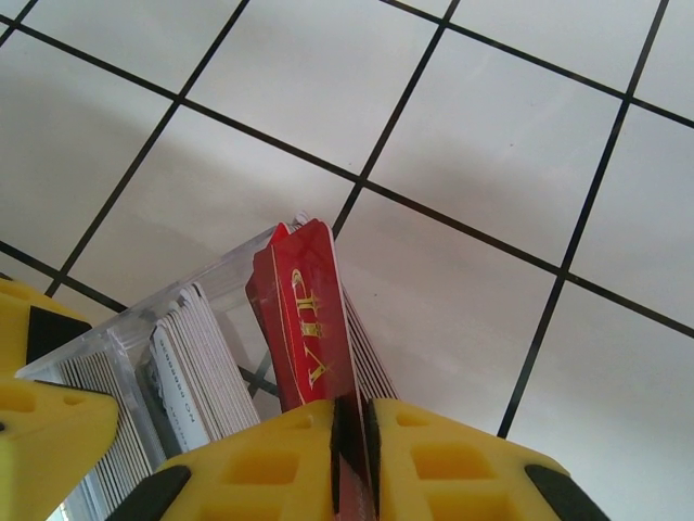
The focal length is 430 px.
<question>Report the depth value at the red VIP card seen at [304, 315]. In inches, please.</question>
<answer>Looks like 4.2 in.</answer>
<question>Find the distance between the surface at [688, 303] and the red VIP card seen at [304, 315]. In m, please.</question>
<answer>It comes to 0.180 m.</answer>
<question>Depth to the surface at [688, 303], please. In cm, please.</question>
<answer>It's 18.7 cm away.</answer>
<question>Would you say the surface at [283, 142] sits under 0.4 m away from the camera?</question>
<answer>yes</answer>
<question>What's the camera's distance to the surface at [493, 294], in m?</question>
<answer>I'd estimate 0.187 m.</answer>
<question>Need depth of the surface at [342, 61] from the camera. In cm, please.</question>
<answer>Approximately 21.6 cm.</answer>
